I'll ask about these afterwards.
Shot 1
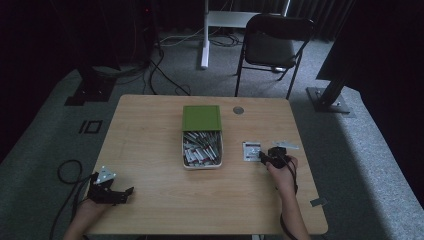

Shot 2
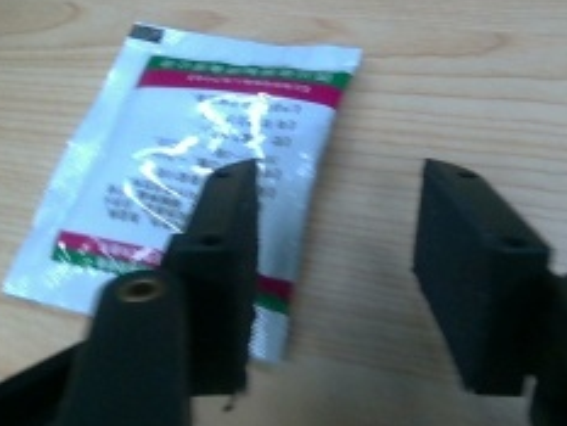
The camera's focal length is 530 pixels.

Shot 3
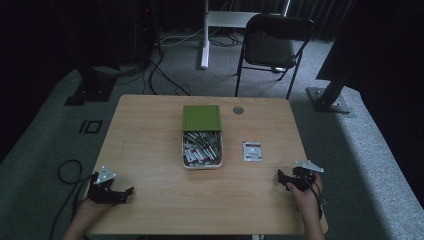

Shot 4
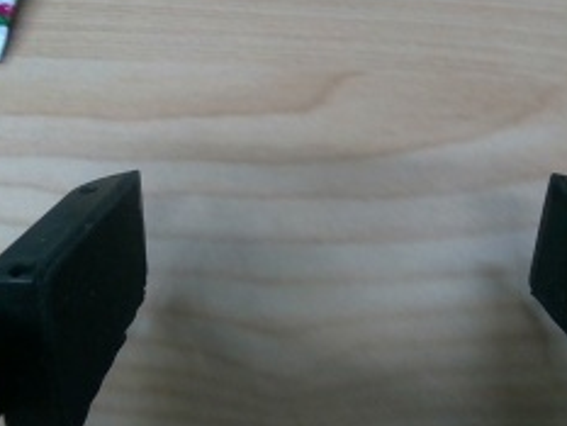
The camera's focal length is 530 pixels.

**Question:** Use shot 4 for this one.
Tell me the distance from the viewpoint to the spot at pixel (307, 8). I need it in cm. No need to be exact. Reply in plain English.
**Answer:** Close to 14cm.

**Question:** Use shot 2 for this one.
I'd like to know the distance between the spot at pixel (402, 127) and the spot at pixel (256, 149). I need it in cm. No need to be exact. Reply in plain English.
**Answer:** Straight line: 4cm.

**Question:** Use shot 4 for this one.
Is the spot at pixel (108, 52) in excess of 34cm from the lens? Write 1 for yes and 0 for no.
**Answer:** 0

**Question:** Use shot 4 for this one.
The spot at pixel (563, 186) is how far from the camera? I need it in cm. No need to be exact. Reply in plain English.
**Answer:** The camera is 8cm from the spot at pixel (563, 186).

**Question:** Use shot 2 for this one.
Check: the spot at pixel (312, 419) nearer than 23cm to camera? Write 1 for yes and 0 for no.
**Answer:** 1

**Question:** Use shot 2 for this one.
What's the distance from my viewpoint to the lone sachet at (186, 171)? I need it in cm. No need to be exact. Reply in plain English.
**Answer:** 13cm, roughly.

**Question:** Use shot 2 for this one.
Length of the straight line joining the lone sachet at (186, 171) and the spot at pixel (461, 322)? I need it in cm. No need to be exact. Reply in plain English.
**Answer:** Just about 7cm.

